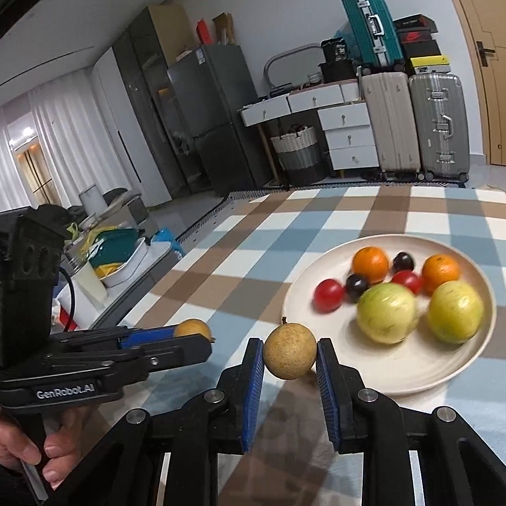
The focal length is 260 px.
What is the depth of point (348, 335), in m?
0.260
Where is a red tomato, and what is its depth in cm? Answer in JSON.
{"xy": [330, 294], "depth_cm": 27.8}
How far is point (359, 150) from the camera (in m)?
2.009
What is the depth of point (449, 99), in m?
1.281
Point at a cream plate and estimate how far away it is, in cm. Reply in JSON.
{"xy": [412, 365], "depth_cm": 20.9}
